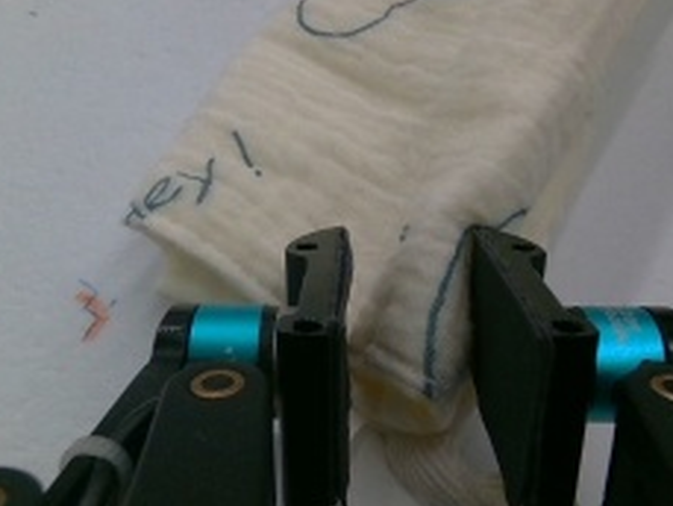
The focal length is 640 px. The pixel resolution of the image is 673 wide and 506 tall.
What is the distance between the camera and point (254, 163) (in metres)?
0.12

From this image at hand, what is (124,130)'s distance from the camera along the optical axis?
0.15 m

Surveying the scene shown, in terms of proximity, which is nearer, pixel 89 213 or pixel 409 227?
pixel 409 227

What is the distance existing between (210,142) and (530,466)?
0.08 metres

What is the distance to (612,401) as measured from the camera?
0.248 feet

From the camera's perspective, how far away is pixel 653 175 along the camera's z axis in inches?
5.79

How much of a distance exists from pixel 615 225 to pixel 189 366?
104 mm

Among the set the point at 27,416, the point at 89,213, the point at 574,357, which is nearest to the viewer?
the point at 574,357

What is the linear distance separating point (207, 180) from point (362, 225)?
3.0 centimetres

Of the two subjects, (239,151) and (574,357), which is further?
(239,151)

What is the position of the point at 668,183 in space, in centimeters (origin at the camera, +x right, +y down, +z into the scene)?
(7.7, -1.6, 14.6)

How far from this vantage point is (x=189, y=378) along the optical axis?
72mm

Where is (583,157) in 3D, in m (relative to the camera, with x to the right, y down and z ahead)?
(0.057, -0.022, 0.147)

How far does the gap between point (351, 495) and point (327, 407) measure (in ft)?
0.15

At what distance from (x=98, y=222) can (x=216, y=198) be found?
3.9cm

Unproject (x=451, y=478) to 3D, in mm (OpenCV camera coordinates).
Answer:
(18, 36, 102)

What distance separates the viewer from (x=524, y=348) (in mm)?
76

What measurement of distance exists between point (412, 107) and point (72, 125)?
0.269 feet

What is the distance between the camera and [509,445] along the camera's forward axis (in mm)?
81

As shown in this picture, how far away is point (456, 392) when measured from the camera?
3.71 inches

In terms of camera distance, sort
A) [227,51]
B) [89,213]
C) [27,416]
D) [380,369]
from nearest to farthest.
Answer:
1. [380,369]
2. [27,416]
3. [89,213]
4. [227,51]

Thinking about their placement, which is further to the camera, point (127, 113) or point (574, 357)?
point (127, 113)

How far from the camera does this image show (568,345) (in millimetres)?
71
